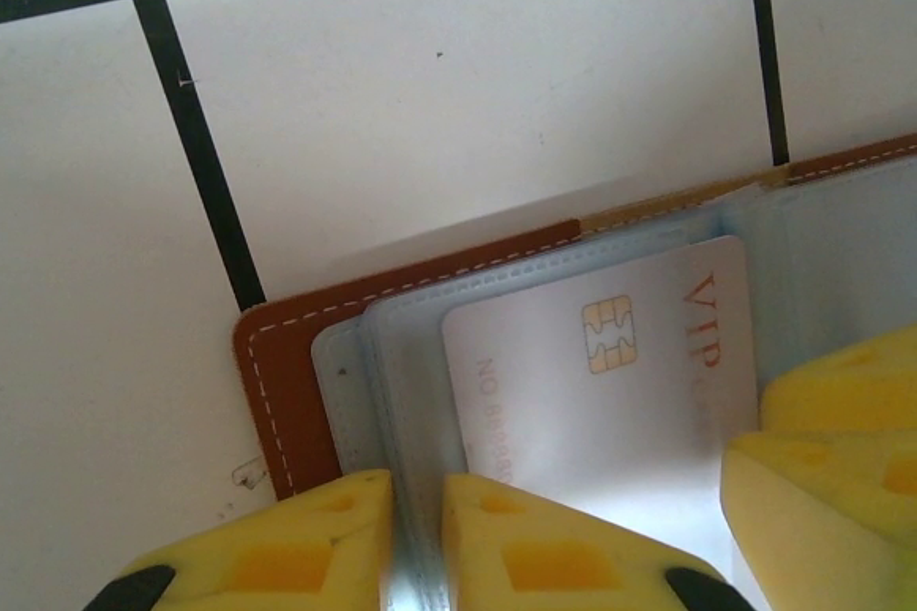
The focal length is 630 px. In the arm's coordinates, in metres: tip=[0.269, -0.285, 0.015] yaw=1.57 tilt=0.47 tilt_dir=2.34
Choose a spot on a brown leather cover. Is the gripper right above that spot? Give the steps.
Brown leather cover: at (273, 337)
Where the gripper would land: (418, 501)
Gap right in the picture ≈ -0.020 m
Gap up in the picture ≈ 0.026 m
Picture right, in the arm's axes = (cos(yaw), sin(yaw)) = (cos(1.57), sin(1.57)) = (0.001, 1.000)
Picture up, in the arm's axes = (-sin(yaw), cos(yaw)) = (-1.000, 0.001)
Move = gap right × picture right + gap up × picture up = -0.020 × (0.001, 1.000) + 0.026 × (-1.000, 0.001) = (-0.026, -0.020) m
Target = tip + move = (0.269, -0.285) + (-0.026, -0.020) = (0.243, -0.305) m
Distance to move = √((-0.026)² + (-0.020)²) = 0.033 m
Lined up (within 0.02 m)? 0.033 ≥ 0.02, so no
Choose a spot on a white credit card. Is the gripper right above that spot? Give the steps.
White credit card: at (603, 384)
Where the gripper would land: (418, 501)
Gap right in the picture ≈ 0.029 m
Gap up in the picture ≈ 0.016 m
Picture right, in the arm's axes = (cos(yaw), sin(yaw)) = (cos(1.57), sin(1.57)) = (0.001, 1.000)
Picture up, in the arm's axes = (-sin(yaw), cos(yaw)) = (-1.000, 0.001)
Move = gap right × picture right + gap up × picture up = 0.029 × (0.001, 1.000) + 0.016 × (-1.000, 0.001) = (-0.016, 0.029) m
Target = tip + move = (0.269, -0.285) + (-0.016, 0.029) = (0.253, -0.256) m
Distance to move = √((-0.016)² + 0.029²) = 0.033 m
Lined up (within 0.02 m)? 0.033 ≥ 0.02, so no
